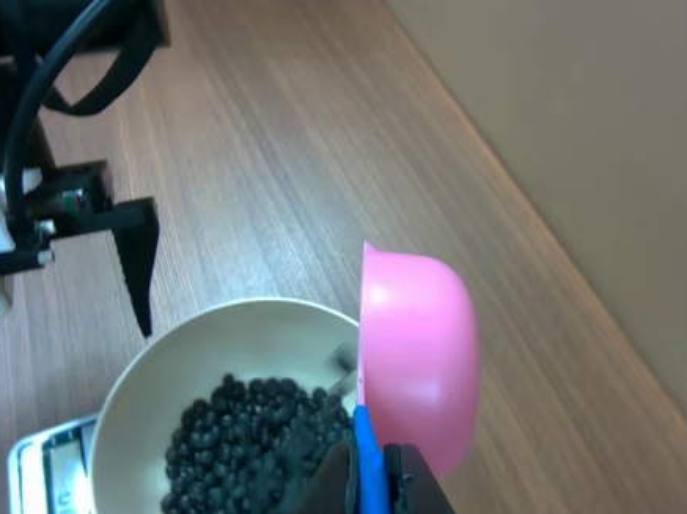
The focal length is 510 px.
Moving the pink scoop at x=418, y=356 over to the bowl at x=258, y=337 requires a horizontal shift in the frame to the left.
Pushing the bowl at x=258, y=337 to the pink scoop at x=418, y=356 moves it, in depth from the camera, closer
